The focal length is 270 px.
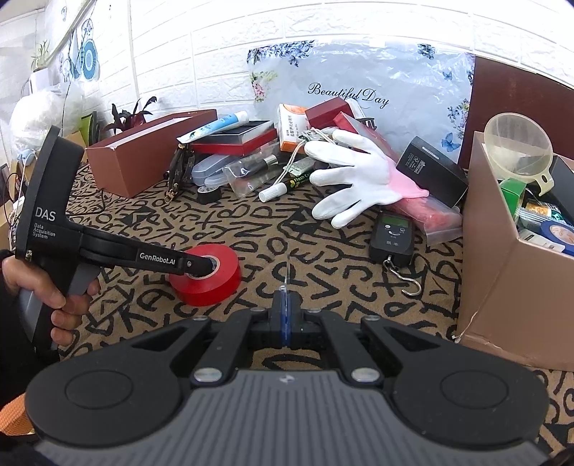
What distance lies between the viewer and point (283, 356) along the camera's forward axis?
7.37 inches

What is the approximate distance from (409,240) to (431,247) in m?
0.041

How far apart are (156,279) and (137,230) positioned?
0.441ft

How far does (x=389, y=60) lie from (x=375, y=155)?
0.245 m

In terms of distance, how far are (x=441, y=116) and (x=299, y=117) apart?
0.266 metres

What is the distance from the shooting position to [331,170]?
0.922 ft

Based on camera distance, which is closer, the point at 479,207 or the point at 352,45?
the point at 479,207

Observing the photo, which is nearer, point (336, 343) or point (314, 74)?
point (336, 343)

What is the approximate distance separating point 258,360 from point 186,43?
0.804 m

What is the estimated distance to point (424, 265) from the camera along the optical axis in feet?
0.821

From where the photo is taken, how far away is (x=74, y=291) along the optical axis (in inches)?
5.84

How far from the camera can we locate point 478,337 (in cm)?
15.6

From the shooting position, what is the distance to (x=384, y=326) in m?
0.079

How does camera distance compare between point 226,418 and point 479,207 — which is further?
point 479,207

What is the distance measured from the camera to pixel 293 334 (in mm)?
92

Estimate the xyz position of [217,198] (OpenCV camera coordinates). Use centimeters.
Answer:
(-11.2, -5.9, 41.2)

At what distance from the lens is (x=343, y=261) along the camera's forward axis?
0.894 feet

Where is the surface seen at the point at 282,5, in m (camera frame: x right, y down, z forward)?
(-0.013, -0.505, 0.427)

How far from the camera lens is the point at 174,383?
0.163 feet

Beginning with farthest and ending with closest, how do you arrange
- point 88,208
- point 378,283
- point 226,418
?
point 88,208 → point 378,283 → point 226,418

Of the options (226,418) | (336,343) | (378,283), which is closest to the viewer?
(226,418)

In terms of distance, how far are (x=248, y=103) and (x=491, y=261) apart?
24.73 inches

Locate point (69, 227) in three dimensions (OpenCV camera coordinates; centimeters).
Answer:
(-13.8, -0.5, 12.7)
